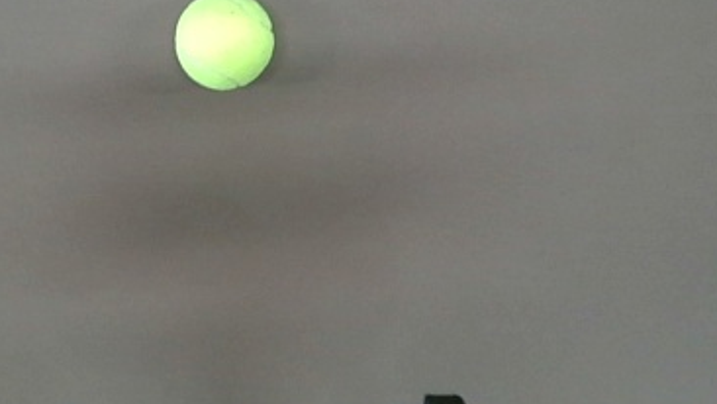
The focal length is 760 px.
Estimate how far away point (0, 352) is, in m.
0.61
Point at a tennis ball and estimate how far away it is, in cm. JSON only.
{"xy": [224, 38], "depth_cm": 48.4}
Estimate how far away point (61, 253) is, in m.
0.59
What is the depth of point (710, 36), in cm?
53.5
